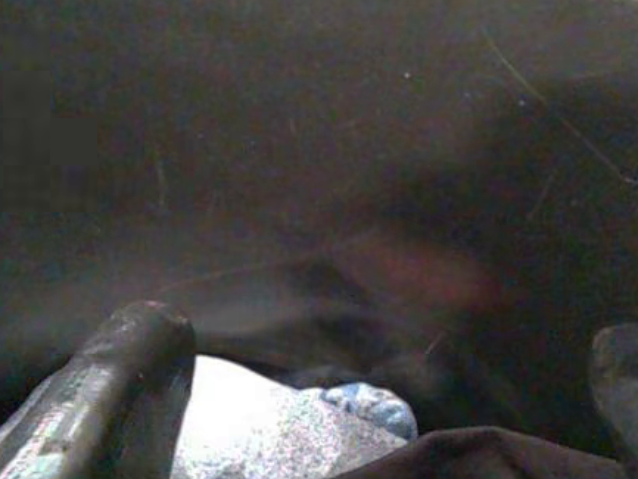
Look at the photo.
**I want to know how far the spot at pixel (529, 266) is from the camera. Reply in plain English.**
About 15.7 centimeters from the camera.

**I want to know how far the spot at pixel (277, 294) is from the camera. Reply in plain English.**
About 20.5 centimeters from the camera.

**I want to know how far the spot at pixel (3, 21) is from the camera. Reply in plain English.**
About 14.5 centimeters from the camera.

